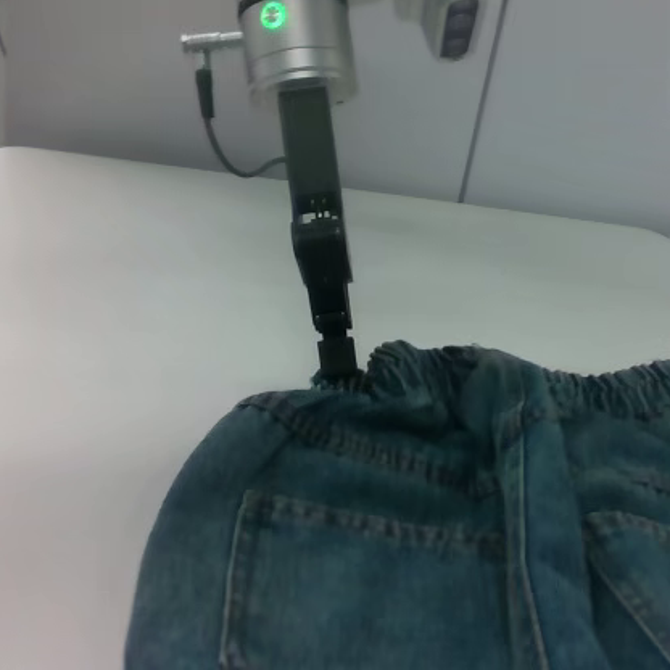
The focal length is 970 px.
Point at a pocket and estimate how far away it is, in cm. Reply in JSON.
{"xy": [330, 588], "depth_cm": 36.3}
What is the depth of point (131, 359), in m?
0.510
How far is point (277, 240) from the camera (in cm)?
71.1
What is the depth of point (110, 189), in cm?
74.7
